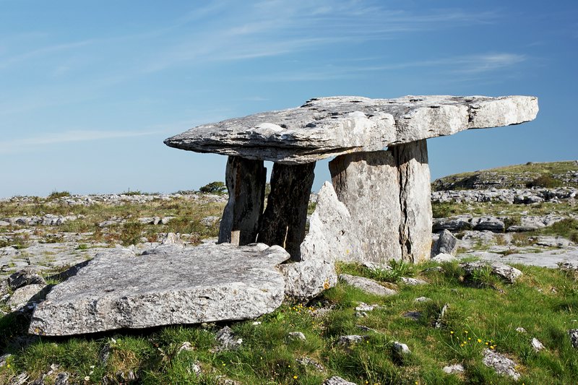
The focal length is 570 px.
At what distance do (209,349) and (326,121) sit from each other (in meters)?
6.36

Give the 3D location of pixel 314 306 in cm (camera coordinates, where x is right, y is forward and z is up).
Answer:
(45, 1001, -199)

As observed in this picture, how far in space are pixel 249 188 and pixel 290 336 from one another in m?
8.07

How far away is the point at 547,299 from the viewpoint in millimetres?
11016

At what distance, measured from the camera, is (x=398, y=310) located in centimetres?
966

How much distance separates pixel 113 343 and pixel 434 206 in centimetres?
2774

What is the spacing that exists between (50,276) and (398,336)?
1055 centimetres

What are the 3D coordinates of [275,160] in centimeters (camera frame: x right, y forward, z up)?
(-30, 1276, 71)

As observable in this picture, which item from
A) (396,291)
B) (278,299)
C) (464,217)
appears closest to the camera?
(278,299)

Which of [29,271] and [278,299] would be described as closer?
[278,299]

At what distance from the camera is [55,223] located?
28391 millimetres

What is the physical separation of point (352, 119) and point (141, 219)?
701 inches

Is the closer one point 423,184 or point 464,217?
point 423,184

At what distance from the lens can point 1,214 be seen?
32.7 meters

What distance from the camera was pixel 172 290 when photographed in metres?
8.70

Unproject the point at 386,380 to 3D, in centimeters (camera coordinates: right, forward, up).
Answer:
(130, 764, -250)

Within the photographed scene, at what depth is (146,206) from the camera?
113 ft

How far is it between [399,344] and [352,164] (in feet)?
22.2

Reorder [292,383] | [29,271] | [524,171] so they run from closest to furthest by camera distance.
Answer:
1. [292,383]
2. [29,271]
3. [524,171]

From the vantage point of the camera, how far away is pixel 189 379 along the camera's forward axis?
7.58 metres

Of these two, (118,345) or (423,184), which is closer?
(118,345)

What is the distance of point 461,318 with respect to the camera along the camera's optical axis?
9.11 m

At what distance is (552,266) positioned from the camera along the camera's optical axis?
14.7m
